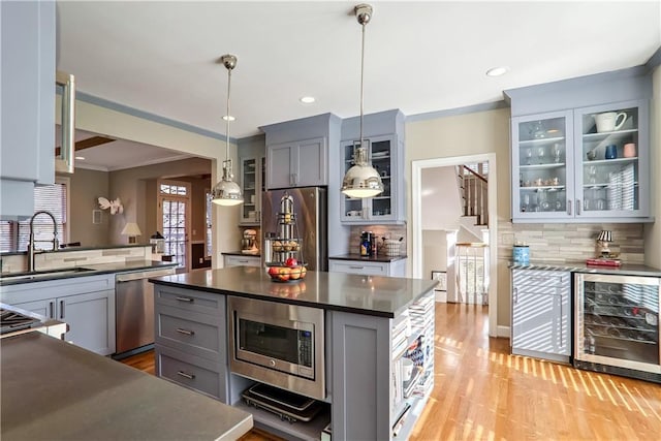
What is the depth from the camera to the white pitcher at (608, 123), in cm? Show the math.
Edge pixels: (594, 122), (627, 118)
Real size across the view ≈ 30.1 cm
Size in pixels = sqrt((627 - 594)^2 + (122 - 118)^2) = 33 px
Focal length ≈ 340 px
Depth = focal length * real size / size in pixels = 340 * 30.1 / 33 = 310.1 cm
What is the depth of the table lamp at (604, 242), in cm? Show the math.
Edge pixels: (604, 229), (603, 258)
Real size across the view ≈ 27.1 cm
Size in pixels = sqrt((604 - 603)^2 + (258 - 229)^2) = 29 px
Depth = focal length * real size / size in pixels = 340 * 27.1 / 29 = 317.7 cm
